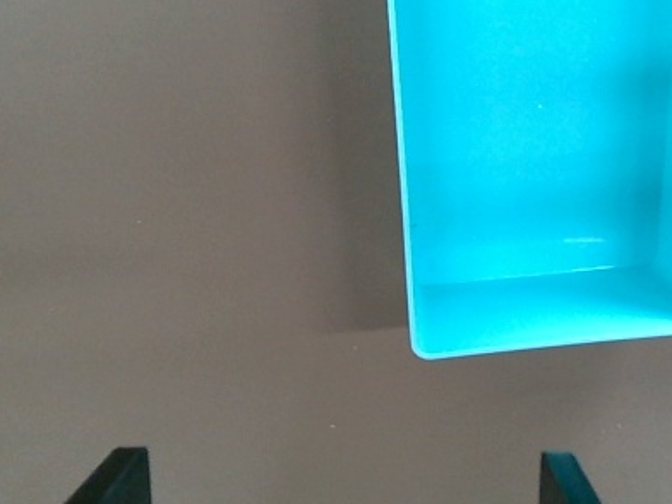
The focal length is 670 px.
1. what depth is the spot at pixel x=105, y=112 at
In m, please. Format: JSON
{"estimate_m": 0.529}
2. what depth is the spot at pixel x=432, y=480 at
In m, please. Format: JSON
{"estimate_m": 0.670}
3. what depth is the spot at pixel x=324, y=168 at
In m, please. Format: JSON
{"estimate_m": 0.544}
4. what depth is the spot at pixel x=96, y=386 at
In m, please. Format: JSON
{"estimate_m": 0.629}
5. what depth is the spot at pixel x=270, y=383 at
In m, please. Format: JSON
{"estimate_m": 0.626}
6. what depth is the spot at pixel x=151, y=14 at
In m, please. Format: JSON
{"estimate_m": 0.499}
